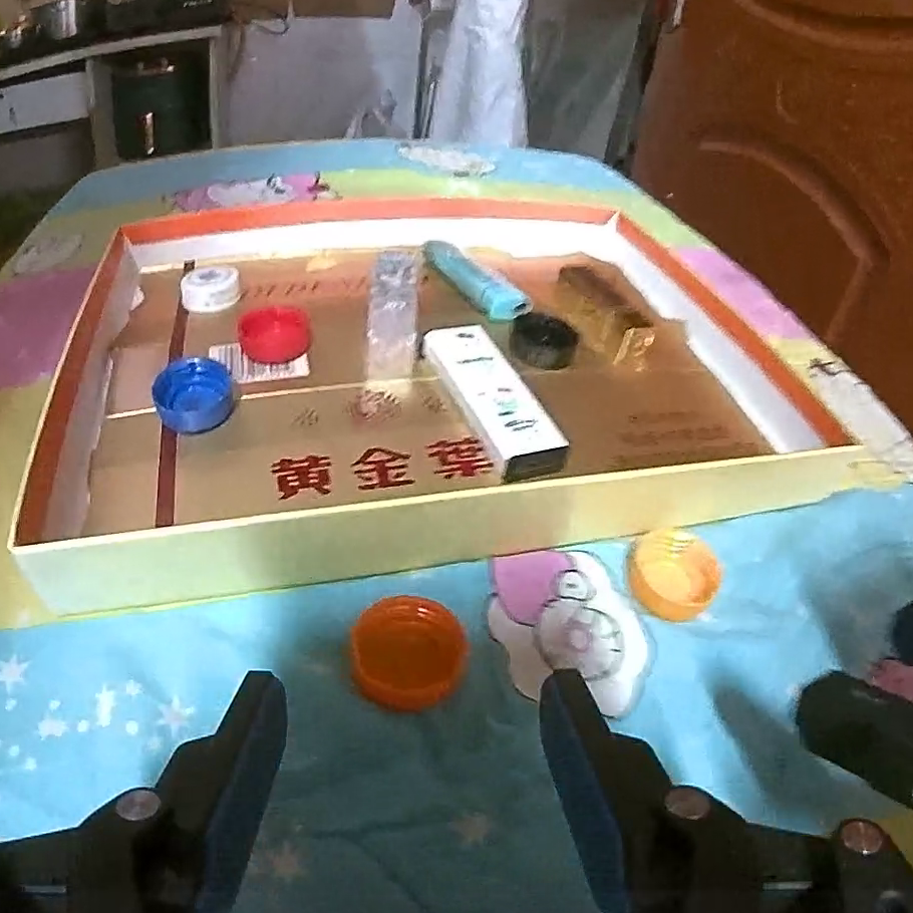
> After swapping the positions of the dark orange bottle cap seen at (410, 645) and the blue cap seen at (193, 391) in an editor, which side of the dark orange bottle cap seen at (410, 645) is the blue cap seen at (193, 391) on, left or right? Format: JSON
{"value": "right"}
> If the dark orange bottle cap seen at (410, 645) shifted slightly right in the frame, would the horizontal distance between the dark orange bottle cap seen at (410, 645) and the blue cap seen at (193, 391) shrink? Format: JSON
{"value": "no"}
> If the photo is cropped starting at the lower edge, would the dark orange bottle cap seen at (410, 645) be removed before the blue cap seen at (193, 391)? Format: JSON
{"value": "yes"}
